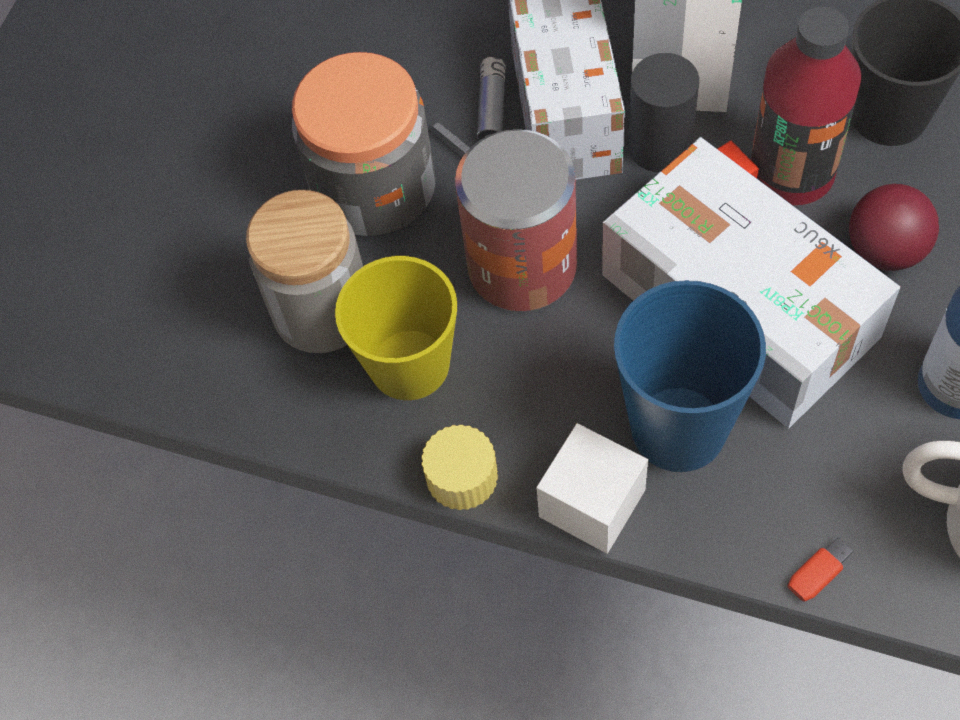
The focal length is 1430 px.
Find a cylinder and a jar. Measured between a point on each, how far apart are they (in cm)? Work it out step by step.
Cylinder: pixel (662, 110), depth ≈ 94.3 cm
Jar: pixel (303, 266), depth ≈ 86.8 cm
Gap across the image ≈ 25.1 cm
Depth gap = 94.3 − 86.8 = 7.5 cm
Straight-line distance = √(gap across the image² + depth gap²) = √(25.1² + 7.5²) = 26.2 cm
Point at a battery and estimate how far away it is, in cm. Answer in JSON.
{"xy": [491, 97], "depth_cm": 102.3}
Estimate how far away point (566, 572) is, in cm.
170.6
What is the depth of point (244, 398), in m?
0.94
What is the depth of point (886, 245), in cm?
91.6
